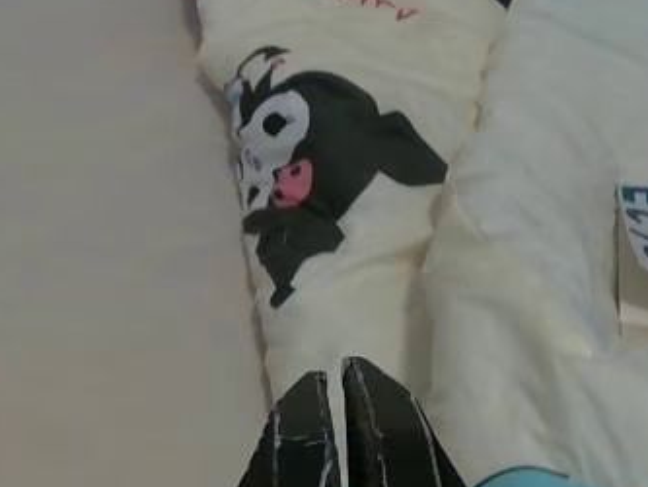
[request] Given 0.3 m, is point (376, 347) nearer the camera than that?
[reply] no
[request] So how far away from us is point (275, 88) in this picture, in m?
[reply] 0.550 m
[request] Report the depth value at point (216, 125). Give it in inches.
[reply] 24.8 in
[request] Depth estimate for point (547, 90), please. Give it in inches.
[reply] 22.4 in
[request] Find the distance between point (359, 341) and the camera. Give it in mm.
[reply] 398 mm
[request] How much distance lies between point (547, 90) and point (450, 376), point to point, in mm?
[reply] 335 mm
